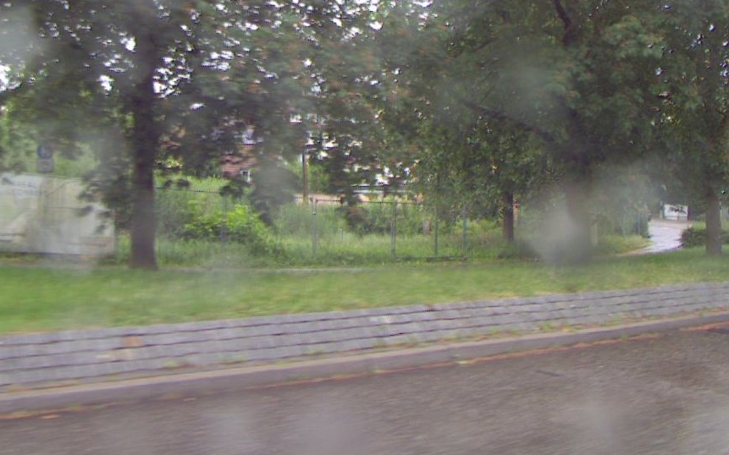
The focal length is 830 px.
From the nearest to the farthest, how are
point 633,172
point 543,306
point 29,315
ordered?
point 29,315 → point 543,306 → point 633,172

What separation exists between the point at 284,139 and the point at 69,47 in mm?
3390

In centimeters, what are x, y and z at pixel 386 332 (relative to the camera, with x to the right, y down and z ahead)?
(17, 92, 781)

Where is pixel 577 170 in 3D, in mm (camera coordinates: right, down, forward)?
(3819, -1021, 15902)

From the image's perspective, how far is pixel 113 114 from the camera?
11436mm

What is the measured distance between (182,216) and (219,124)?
14.2 m

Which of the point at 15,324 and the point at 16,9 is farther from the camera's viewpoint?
the point at 16,9

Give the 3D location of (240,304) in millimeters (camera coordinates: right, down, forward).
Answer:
(-1169, 687, 7711)

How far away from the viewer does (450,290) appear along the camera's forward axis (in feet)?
30.6

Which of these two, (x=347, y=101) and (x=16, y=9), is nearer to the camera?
(x=16, y=9)

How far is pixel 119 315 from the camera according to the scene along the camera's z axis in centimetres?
685

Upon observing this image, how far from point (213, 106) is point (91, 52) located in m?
1.67

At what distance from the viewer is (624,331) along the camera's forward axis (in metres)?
9.99

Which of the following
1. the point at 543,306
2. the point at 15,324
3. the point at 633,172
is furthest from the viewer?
the point at 633,172

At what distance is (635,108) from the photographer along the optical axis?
15.1m

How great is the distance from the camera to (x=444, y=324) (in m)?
8.39

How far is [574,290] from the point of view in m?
10.4

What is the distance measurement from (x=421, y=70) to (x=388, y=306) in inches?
332

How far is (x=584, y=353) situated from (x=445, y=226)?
38.1m

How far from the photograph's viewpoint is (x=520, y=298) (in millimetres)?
9406

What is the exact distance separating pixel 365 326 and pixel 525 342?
6.17 feet

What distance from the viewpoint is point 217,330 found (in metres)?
6.83
